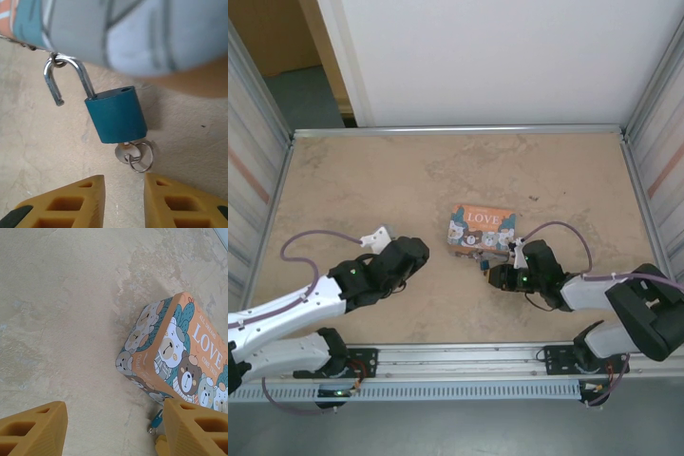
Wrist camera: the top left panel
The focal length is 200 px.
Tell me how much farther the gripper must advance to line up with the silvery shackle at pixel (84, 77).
Close to 1 inch.
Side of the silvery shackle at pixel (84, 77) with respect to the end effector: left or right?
Easy: left.
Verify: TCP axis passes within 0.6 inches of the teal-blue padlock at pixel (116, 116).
No
